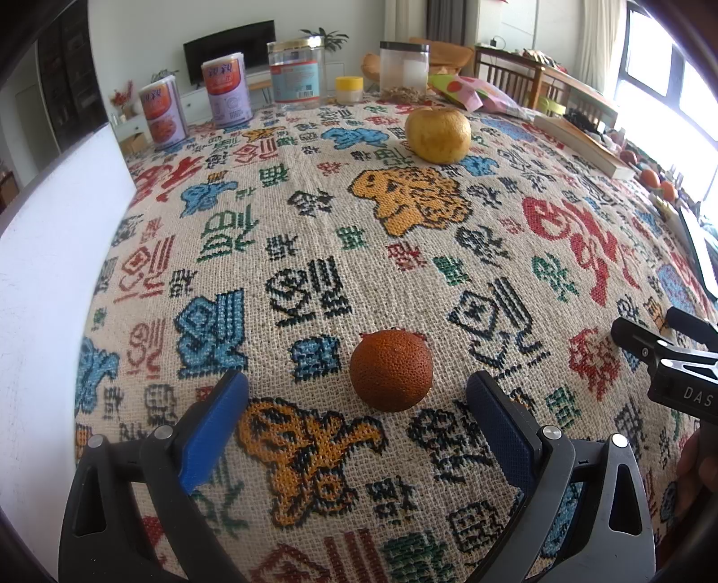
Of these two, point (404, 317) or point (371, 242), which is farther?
point (371, 242)

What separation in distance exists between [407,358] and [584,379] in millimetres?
109

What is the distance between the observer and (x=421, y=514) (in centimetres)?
7.9

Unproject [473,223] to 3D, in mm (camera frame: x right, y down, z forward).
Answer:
(85, -52, 180)

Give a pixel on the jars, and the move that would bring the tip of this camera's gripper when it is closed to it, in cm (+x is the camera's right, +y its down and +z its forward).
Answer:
(295,72), offset (-8.9, -37.2, 17.8)

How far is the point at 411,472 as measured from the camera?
9.0 cm

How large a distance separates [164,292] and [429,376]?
0.527 feet

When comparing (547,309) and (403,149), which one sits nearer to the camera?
(547,309)

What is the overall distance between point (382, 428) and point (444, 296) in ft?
0.25

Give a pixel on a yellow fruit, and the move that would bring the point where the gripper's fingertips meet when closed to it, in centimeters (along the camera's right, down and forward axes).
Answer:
(439, 134), offset (7.3, -17.6, 7.3)

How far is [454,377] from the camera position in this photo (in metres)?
0.12

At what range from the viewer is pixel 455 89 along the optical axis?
36.1 cm

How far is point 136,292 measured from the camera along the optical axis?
0.15 meters

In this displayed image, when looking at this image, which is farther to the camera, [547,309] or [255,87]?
[255,87]

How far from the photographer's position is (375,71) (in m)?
1.43

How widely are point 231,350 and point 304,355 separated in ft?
0.12

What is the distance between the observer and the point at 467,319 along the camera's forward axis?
0.13 metres

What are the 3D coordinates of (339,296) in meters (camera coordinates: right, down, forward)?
(-0.008, 0.000, 0.142)

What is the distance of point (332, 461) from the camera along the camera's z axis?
9.4 cm

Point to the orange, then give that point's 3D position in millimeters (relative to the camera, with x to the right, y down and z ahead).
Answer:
[391, 371], at (12, 25, 91)
